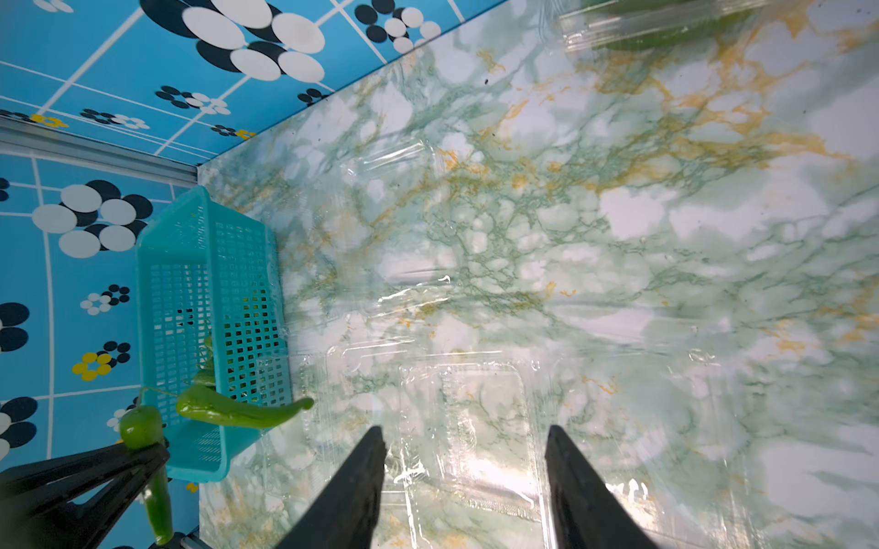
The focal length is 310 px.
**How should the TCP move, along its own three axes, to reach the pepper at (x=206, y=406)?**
left by 7.8 inches; down by 4.4 inches; forward by 4.2 inches

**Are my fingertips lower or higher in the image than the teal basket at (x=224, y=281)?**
lower

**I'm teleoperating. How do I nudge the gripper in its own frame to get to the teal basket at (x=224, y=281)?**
left by 12.2 inches; down by 4.2 inches; forward by 11.6 inches

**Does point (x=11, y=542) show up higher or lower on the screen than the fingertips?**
lower

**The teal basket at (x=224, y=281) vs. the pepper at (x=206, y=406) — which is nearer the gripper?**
the pepper

